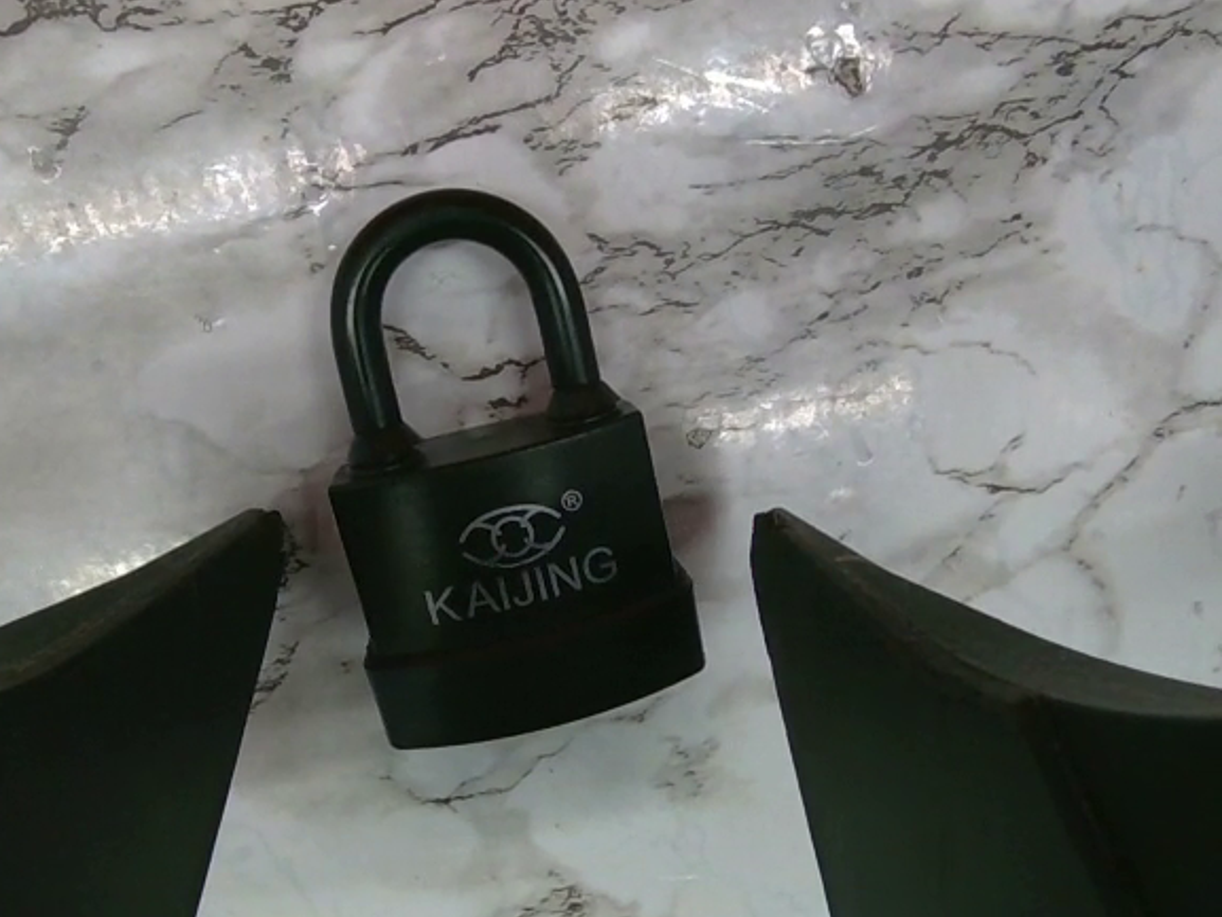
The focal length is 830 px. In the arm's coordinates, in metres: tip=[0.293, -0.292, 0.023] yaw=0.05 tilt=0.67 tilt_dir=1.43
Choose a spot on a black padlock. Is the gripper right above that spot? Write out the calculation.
Black padlock: at (528, 600)
Spot straight below the gripper: (514, 529)
Error right in the image ≈ 0.001 m
Error up in the image ≈ -0.006 m
Image right, in the arm's axes = (cos(yaw), sin(yaw)) = (cos(0.05), sin(0.05)) = (0.999, 0.050)
Image up, in the arm's axes = (-sin(yaw), cos(yaw)) = (-0.050, 0.999)
Move = error right · image right + error up · image up = 0.001 · (0.999, 0.050) + (-0.006) · (-0.050, 0.999) = (0.001, -0.006) m
Goal = tip + move = (0.293, -0.292) + (0.001, -0.006) = (0.294, -0.298) m
Distance to move = √(0.001² + (-0.006)²) = 0.006 m
Lined up (within 0.02 m)? 0.006 < 0.02, so yes
